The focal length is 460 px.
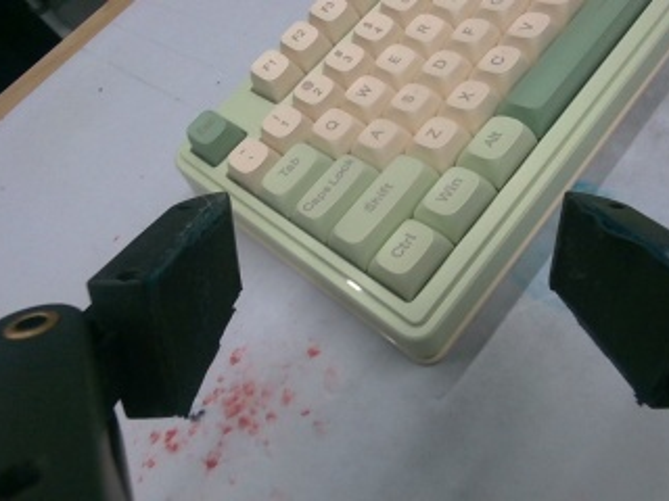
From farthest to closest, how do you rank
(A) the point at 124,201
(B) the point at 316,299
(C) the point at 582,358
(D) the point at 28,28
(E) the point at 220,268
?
(D) the point at 28,28
(A) the point at 124,201
(B) the point at 316,299
(C) the point at 582,358
(E) the point at 220,268

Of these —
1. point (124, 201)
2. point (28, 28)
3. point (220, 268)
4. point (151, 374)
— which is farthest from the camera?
point (28, 28)

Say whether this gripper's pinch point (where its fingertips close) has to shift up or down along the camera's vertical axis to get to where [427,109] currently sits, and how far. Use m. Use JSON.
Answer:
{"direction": "up", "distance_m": 0.046}

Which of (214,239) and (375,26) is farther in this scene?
(375,26)

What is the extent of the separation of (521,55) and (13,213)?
0.953 ft

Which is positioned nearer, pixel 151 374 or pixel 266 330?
pixel 151 374

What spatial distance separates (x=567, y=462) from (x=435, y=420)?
0.123 ft

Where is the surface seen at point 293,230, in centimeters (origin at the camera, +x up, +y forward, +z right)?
(0.7, 16.1, -1.4)

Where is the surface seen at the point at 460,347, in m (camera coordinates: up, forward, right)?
(-0.031, 0.144, 0.041)

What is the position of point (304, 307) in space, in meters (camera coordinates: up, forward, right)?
(-0.022, 0.174, -0.011)

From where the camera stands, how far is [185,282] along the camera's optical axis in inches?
3.34

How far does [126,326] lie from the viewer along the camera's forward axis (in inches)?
3.00

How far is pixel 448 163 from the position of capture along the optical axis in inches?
5.90

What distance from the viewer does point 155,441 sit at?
0.559 feet

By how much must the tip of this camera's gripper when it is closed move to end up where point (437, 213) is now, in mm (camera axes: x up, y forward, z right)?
(7, 30, 18)

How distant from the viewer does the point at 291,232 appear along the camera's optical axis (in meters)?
0.161

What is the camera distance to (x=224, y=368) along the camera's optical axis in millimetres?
175

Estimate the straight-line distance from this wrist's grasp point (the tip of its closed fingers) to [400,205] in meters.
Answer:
0.040

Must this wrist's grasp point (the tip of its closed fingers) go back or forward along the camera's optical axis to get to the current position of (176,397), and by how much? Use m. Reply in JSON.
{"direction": "back", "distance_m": 0.026}

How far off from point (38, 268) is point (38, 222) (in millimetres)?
36

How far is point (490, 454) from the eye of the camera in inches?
4.94

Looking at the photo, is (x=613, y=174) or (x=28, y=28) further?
(x=28, y=28)

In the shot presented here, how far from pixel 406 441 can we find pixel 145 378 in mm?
87

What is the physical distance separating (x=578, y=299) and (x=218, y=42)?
0.280m

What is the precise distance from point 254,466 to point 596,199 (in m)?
0.130

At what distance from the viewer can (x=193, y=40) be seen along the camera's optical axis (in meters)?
0.311

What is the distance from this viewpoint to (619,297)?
8.1cm
